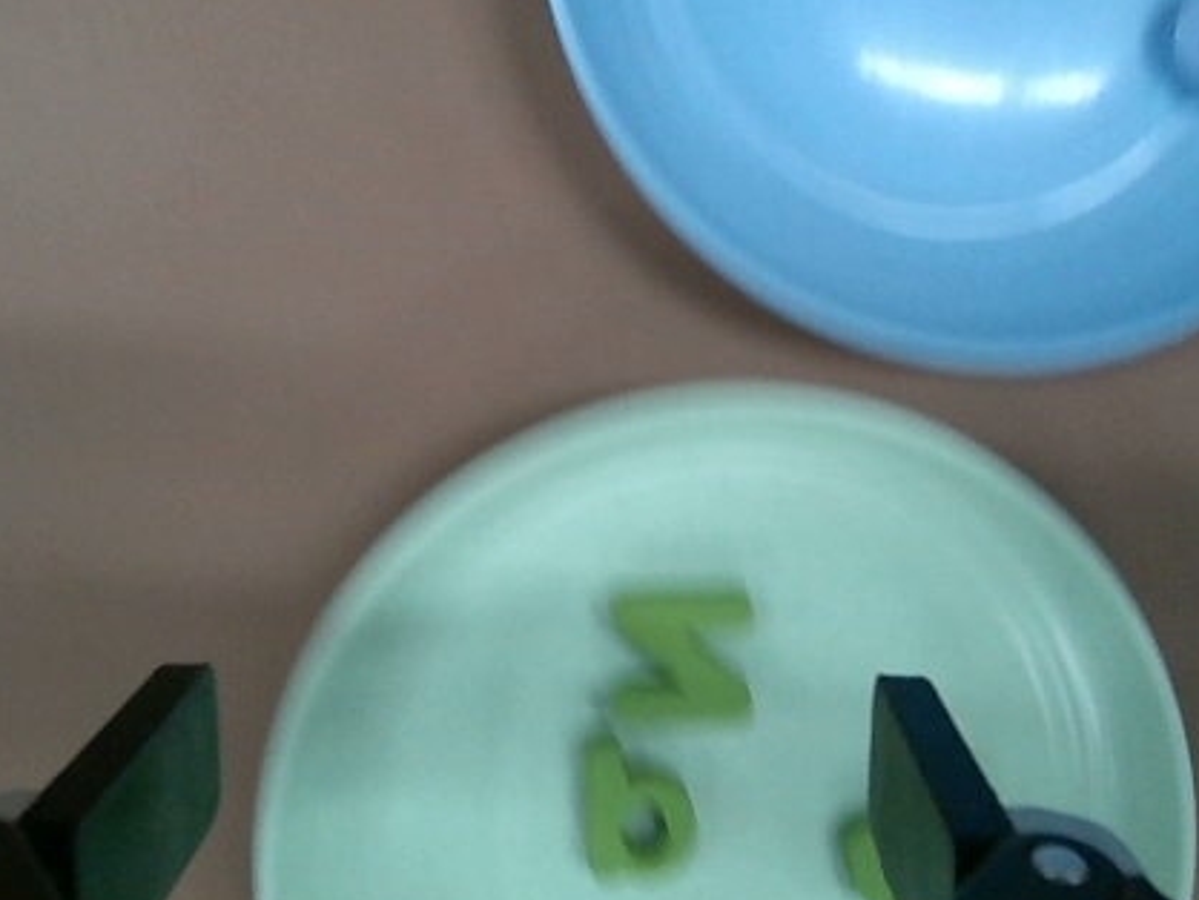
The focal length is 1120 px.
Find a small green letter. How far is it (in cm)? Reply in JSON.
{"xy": [638, 809], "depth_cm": 24.7}
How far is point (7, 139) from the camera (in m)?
0.23
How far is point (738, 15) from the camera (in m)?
0.24
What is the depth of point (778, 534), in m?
0.25
